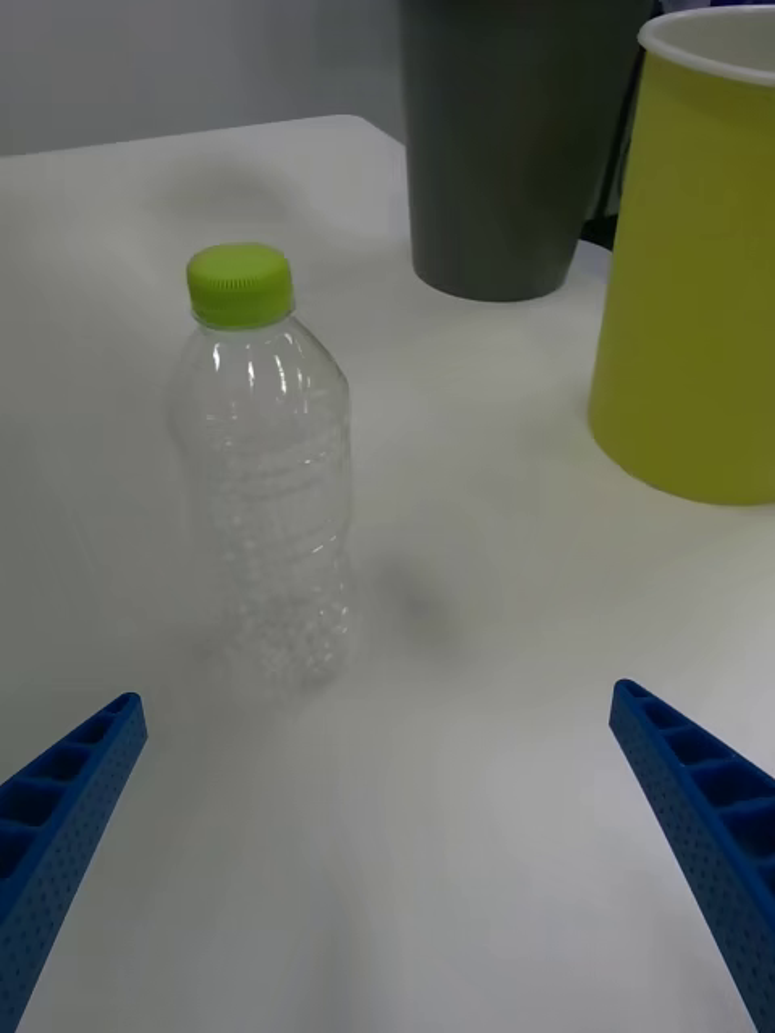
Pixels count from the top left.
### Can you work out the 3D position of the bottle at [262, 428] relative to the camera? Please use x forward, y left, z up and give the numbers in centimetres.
(20.4, 3.8, 3.0)

